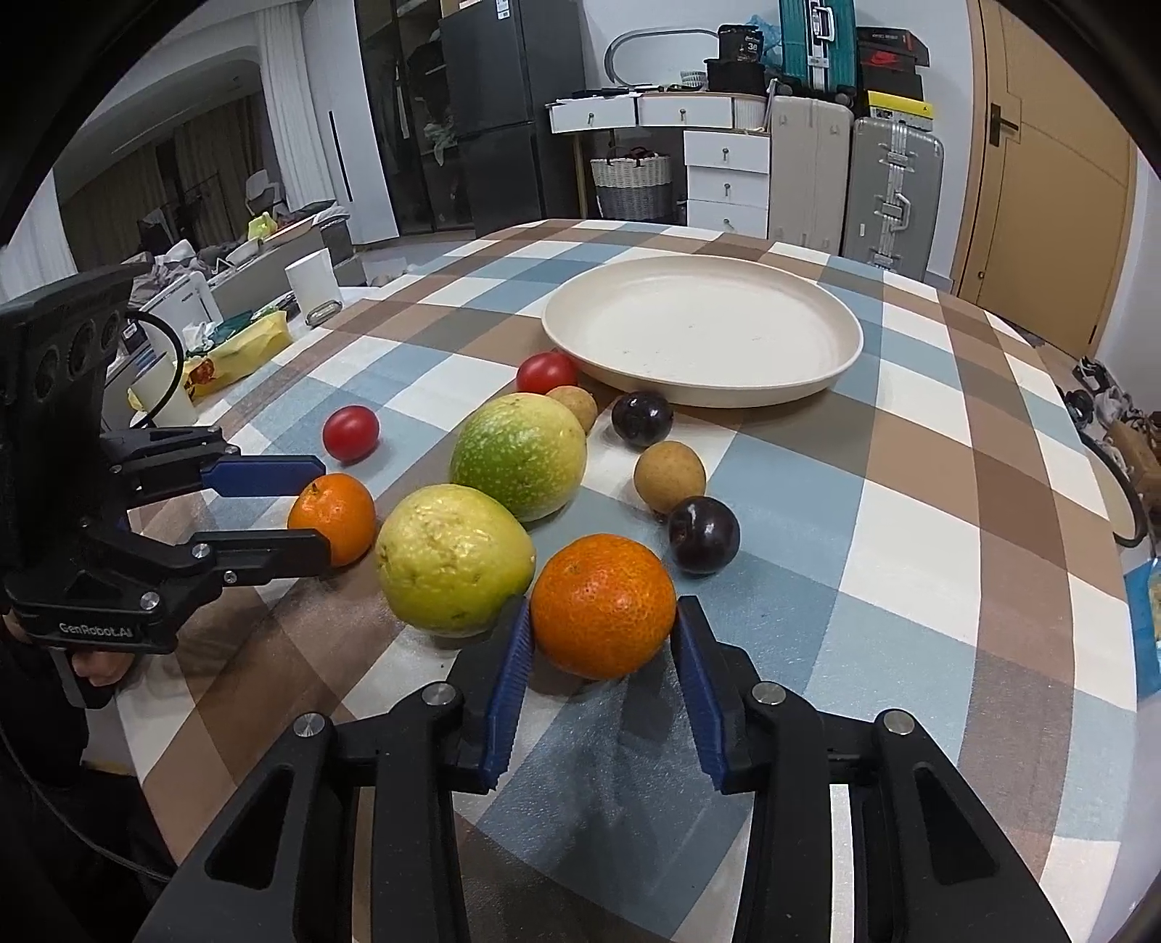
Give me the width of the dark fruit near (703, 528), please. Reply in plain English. The estimated width of the dark fruit near (703, 528) is 27 millimeters.
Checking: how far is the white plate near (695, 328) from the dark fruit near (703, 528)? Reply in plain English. The white plate near (695, 328) and the dark fruit near (703, 528) are 196 millimeters apart.
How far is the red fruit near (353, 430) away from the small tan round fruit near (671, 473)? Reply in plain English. The distance of the red fruit near (353, 430) from the small tan round fruit near (671, 473) is about 178 millimeters.
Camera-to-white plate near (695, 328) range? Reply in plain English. From the lens, the white plate near (695, 328) is about 300 millimeters away.
